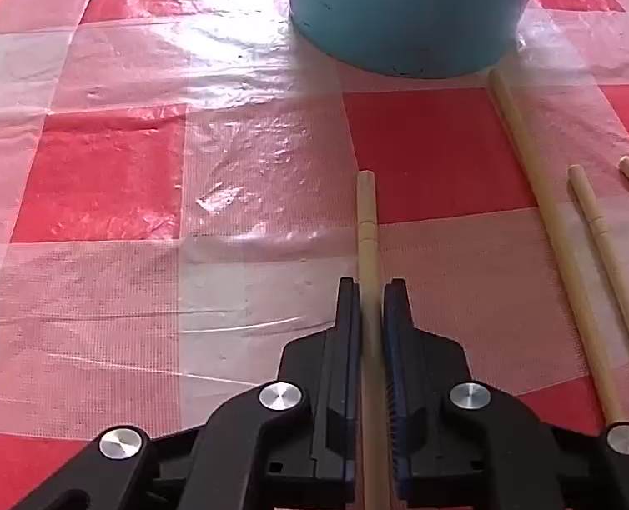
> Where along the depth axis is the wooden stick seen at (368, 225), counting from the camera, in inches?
It's about 5.8 in away.
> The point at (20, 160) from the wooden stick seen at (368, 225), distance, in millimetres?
Roughly 120 mm in a straight line.
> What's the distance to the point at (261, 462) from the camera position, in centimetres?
Estimated at 7.1 cm.
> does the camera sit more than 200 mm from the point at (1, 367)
No.
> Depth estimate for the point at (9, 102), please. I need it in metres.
Its depth is about 0.170 m.
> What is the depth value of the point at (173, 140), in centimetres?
Close to 16.3 cm.
